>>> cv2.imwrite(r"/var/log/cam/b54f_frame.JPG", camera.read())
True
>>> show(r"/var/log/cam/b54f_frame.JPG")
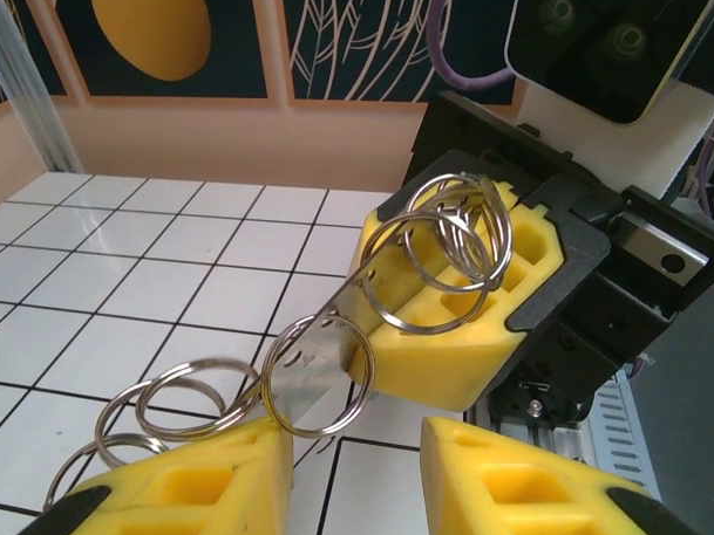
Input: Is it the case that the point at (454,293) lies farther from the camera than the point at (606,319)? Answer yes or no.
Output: no
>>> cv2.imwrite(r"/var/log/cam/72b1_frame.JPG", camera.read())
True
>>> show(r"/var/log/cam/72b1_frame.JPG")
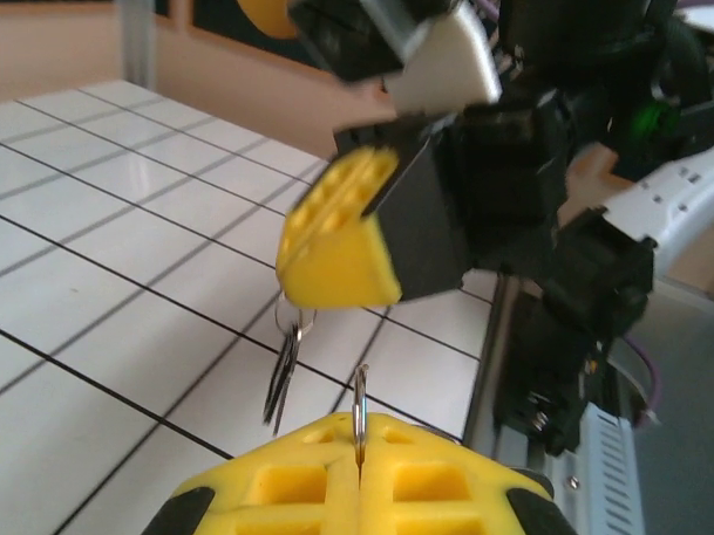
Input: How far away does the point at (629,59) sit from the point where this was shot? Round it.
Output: 23 centimetres
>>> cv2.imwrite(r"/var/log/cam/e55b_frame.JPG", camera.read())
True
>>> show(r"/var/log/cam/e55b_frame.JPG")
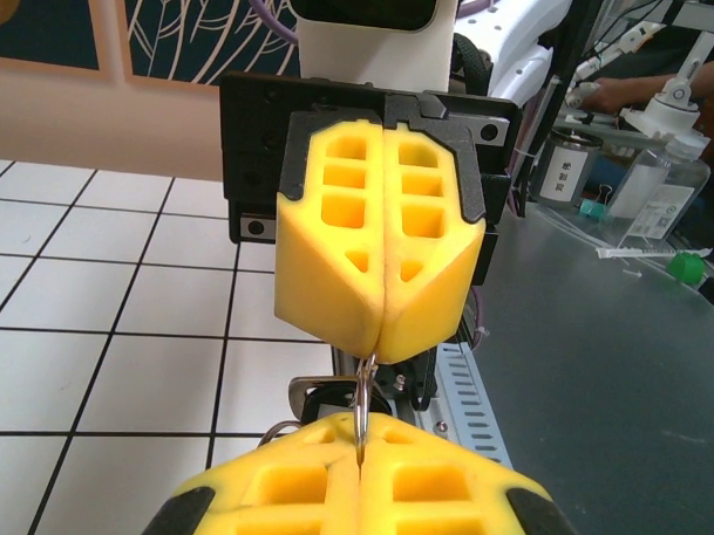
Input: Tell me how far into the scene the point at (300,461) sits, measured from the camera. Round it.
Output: 7 centimetres
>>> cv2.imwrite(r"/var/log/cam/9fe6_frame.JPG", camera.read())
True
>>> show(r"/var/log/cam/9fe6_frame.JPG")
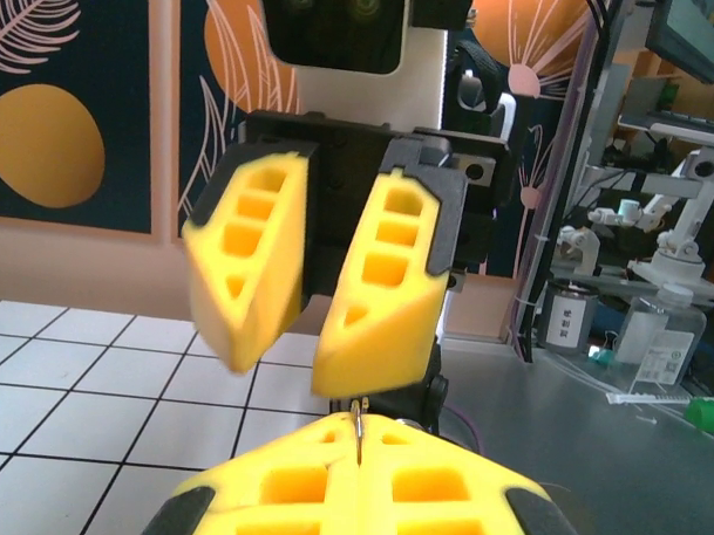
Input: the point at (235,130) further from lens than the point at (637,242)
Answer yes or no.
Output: no
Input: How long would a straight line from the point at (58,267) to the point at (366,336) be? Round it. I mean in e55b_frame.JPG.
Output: 47 centimetres
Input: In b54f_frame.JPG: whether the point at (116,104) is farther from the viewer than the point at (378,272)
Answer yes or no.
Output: yes
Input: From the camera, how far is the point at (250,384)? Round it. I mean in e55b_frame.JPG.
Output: 39 centimetres
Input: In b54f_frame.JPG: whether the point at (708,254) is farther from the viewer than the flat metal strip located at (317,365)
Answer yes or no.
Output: yes
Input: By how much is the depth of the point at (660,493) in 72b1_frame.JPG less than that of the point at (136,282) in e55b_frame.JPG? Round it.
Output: 10 centimetres
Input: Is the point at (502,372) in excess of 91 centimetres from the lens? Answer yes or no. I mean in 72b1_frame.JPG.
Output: no
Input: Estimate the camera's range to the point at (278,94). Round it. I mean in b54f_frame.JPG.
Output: 69 centimetres
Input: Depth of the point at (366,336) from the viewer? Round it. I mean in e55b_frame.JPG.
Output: 9 centimetres
